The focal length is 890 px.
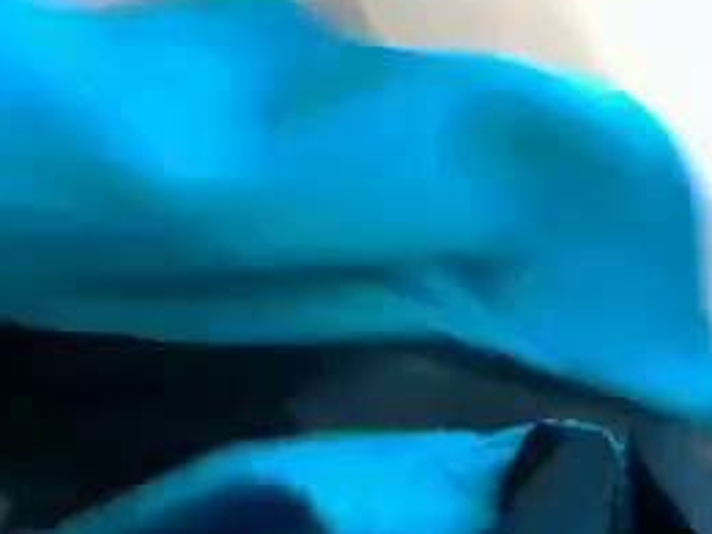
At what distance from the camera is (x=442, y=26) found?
190mm

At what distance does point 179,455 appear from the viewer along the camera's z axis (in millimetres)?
135

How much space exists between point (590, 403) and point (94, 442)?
0.244 feet

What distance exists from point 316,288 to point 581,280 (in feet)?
0.145

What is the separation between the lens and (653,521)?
82mm

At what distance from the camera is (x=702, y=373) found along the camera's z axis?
145mm

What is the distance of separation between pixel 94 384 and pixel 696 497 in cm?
9.3

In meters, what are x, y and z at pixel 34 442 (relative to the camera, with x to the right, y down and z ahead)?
(-0.044, 0.025, 0.136)

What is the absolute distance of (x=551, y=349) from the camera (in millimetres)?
146

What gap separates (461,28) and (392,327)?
0.075 m

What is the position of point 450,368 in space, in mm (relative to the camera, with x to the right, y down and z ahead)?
(15, 16, 144)

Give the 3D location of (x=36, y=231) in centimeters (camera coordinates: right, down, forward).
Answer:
(-4.5, -0.5, 14.3)

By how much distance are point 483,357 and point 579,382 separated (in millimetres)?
16

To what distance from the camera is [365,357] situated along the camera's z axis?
14.4 centimetres

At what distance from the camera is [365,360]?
0.144 metres

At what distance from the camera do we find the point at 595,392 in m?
0.143

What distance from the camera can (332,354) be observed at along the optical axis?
0.145 metres
